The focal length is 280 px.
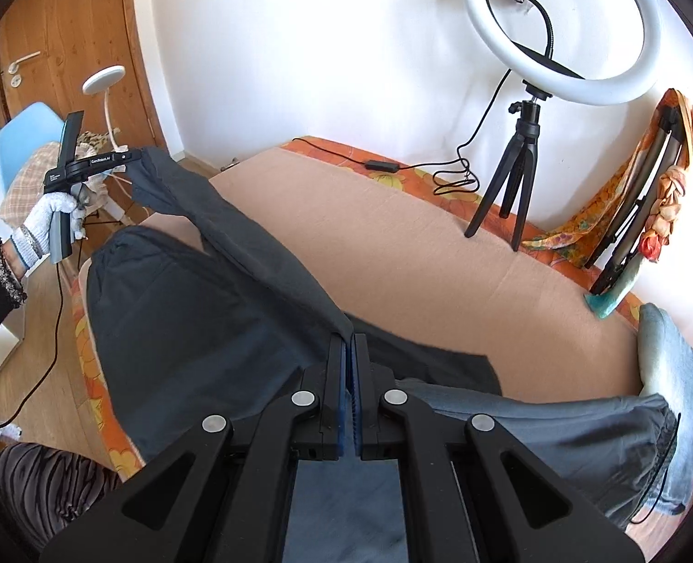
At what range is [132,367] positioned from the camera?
0.260 metres

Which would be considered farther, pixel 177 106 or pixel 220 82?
pixel 177 106

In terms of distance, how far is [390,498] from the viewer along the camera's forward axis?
18.2 cm

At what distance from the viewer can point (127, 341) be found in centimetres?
28.1

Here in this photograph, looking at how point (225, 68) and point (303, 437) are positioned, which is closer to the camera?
point (303, 437)

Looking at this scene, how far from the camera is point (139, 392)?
240mm

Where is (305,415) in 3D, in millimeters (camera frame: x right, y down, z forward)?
(-11, 37, 73)

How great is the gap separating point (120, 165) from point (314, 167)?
36.3 cm

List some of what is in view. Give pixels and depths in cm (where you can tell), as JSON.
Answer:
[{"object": "black cable", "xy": [387, 166]}, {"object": "pants", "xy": [295, 283], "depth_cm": 17.2}, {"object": "peach blanket", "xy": [410, 256], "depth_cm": 35.5}, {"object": "tripod", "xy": [515, 164], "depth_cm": 29.9}]

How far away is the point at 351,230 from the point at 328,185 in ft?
0.428

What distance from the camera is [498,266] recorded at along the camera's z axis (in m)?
0.339

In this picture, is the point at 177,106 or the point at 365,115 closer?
the point at 365,115

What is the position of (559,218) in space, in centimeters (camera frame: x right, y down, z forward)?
(34.2, -9.8, 35.4)

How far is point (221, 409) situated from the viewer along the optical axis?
234 millimetres

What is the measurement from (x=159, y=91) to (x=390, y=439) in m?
1.862

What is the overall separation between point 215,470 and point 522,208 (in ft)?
1.321

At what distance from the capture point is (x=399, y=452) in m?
0.066

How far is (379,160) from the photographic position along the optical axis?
0.499 meters
